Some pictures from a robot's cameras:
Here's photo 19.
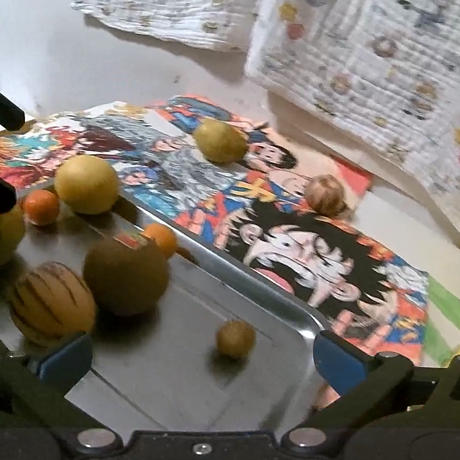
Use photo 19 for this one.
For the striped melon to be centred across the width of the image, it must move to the right.
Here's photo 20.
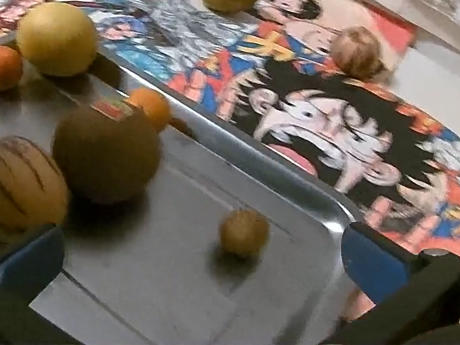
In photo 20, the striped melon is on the left.
